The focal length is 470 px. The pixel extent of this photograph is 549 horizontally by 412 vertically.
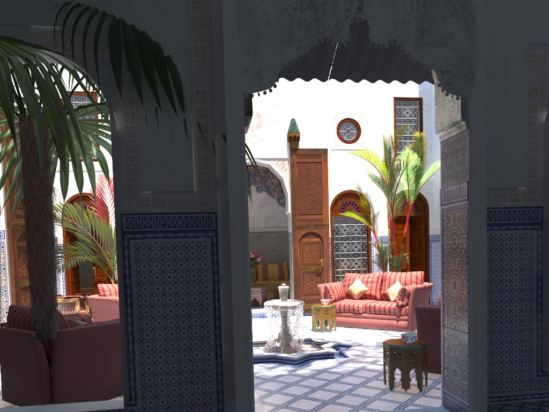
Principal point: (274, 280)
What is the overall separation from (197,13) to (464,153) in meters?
1.49

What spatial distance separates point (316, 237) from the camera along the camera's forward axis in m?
7.12

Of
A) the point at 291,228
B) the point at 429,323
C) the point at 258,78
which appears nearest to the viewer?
the point at 258,78

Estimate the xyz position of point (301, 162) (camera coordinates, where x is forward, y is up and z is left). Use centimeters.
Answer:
(703, 176, -41)

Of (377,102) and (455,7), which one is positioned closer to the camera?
(455,7)

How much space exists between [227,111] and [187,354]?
1196 millimetres

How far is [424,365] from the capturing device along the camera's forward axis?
3.25 m

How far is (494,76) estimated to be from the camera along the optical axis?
100 inches

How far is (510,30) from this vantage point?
2.55 m

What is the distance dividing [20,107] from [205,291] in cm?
148

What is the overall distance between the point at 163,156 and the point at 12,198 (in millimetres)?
3443

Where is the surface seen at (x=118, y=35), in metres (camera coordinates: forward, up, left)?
(2.19, 1.14, 0.73)

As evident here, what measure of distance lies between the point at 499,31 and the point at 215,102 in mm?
1593

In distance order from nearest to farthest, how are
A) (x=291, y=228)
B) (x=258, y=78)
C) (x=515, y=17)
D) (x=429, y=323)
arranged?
(x=258, y=78), (x=515, y=17), (x=429, y=323), (x=291, y=228)

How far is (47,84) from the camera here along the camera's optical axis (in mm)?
1921

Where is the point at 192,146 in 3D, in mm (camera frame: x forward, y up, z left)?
(2353, 669, 410)

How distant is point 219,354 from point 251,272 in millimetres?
5604

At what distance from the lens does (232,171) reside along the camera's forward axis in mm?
2106

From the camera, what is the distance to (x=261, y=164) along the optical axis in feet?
23.5

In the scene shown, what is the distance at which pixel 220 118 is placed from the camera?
2.38m

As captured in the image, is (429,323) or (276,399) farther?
(429,323)

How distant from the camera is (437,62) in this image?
2.21 metres

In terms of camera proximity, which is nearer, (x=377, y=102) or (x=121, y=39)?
(x=121, y=39)
